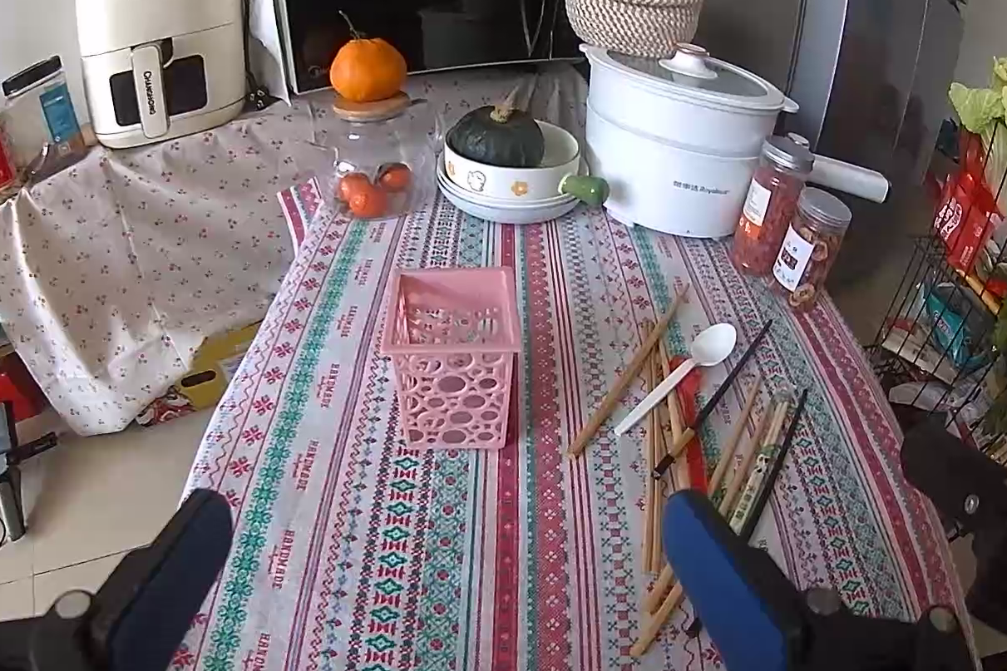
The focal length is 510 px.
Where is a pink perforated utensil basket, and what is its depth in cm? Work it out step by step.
Location: (451, 323)
Edge pixels: (451, 268), (451, 447)
Span in the image = 447 - 268 = 179 px
Physical span: about 11.6 cm
Distance from the camera = focal length * physical span / span in the image = 510 * 11.6 / 179 = 33.1 cm
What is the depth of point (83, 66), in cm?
46.6
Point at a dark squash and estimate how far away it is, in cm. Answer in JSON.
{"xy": [501, 135], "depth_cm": 48.6}
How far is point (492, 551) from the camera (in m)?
0.286
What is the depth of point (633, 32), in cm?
44.5
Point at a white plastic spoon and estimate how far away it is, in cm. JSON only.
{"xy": [714, 342], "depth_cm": 39.6}
